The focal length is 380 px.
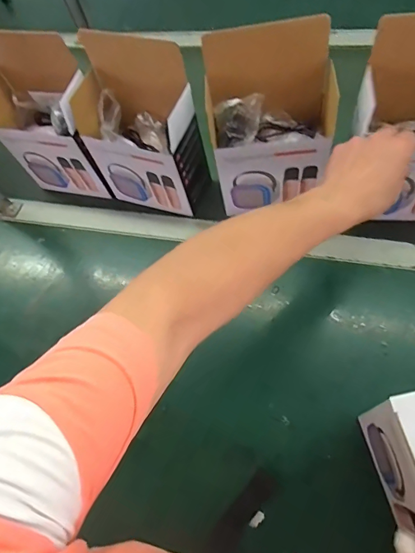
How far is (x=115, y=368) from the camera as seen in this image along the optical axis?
0.234 meters

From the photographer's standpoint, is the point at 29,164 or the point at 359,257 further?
the point at 29,164

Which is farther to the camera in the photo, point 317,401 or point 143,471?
point 317,401

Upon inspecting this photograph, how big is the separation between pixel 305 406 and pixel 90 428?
1.009 feet

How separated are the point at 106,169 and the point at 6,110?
0.564 ft

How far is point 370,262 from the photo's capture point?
1.699ft

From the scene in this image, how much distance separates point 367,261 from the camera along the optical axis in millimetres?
519

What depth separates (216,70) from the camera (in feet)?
1.509

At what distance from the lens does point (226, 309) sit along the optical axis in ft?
1.059

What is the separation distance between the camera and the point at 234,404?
17.82 inches

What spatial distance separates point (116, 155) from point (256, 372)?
0.351 meters

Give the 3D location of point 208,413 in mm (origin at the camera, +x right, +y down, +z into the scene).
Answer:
(1, 159, 447)

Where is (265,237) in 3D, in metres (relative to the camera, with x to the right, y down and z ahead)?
(0.049, -0.033, 0.326)

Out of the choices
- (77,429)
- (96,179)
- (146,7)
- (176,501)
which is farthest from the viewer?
(146,7)

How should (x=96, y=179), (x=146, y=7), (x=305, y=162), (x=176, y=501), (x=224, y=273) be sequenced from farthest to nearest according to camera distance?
(x=146, y=7) > (x=96, y=179) > (x=305, y=162) > (x=176, y=501) > (x=224, y=273)

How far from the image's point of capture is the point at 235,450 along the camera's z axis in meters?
0.437

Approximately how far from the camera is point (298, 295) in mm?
509

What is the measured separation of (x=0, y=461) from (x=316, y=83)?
48.8 cm

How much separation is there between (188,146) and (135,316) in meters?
0.321

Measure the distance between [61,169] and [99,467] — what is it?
505mm

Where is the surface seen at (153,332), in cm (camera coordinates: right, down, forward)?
(-3.8, 4.0, 27.1)

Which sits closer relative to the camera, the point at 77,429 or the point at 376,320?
the point at 77,429

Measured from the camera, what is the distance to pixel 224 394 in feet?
1.495
